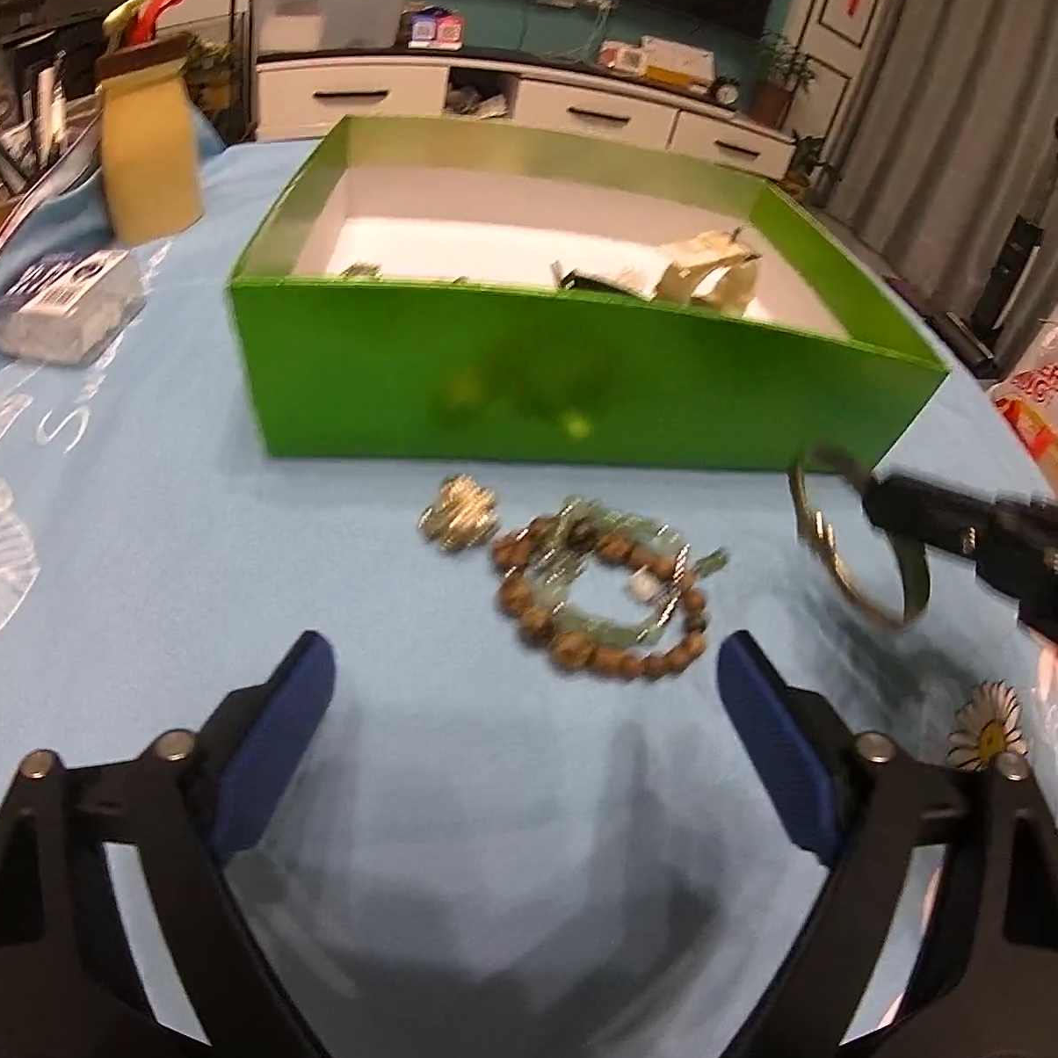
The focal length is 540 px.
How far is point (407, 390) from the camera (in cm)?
16.4
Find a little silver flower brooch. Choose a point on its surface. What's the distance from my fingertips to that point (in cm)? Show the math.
Where the fingertips would meet: pixel (523, 629), depth ≈ 13.1 cm
Little silver flower brooch: pixel (459, 514), depth ≈ 16.7 cm
Forward = object depth − fingertip depth = 16.7 − 13.1 = 3.6 cm
Right of the fingertips ≈ -2.0 cm
Down from the fingertips ≈ -2.7 cm
Distance = √(forward² + right² + down²) = √(3.6² + (-2.0)² + (-2.7)²) = 4.9 cm
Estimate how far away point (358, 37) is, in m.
1.16
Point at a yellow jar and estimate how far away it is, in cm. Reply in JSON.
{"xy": [147, 156], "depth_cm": 22.7}
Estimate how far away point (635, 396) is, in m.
0.18
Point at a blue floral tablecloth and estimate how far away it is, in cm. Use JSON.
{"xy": [191, 547], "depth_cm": 15.2}
